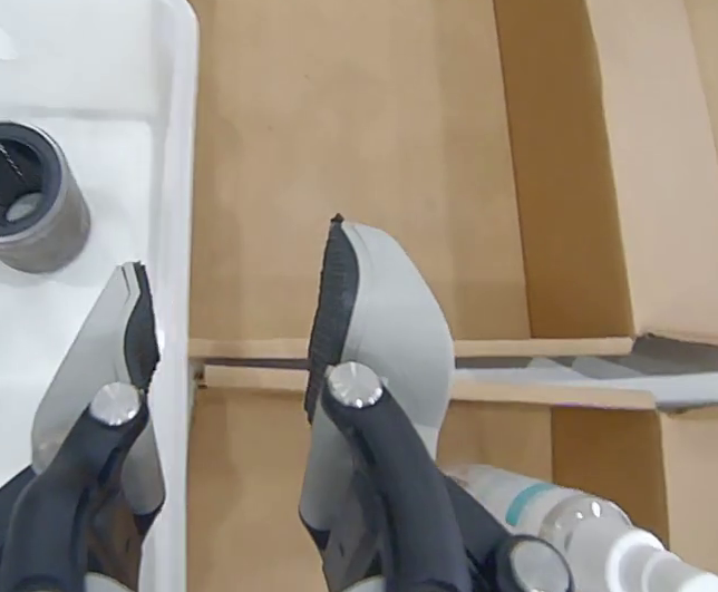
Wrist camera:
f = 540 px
What's the camera depth reading for the white spray bottle at pixel (570, 532)? -> roughly 21.0 centimetres
Depth-wise, which is further back, point (714, 377) or the dark ringed cylinder at pixel (12, 194)? -> point (714, 377)
Which one is closer to the lens, point (271, 437) or point (642, 122), in this image? -> point (271, 437)
Is point (565, 103) at less than 20 centimetres from the camera? Yes or no? -> no
